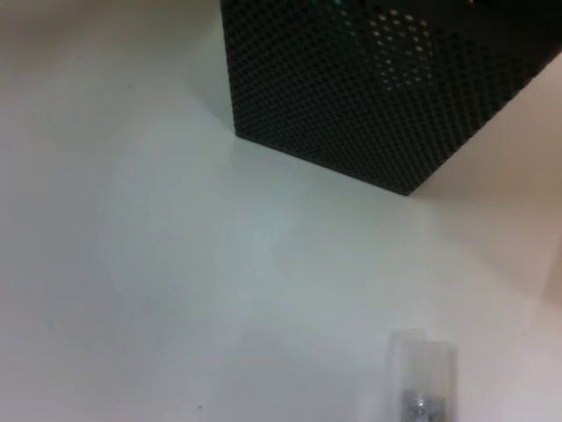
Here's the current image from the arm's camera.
lens-to-surface at (322,350) distance (centimeters) ... 18.9
depth order the pen holder at (369,89) vs the surface at (439,239) - farther ... surface at (439,239)
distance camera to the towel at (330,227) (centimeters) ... not in view
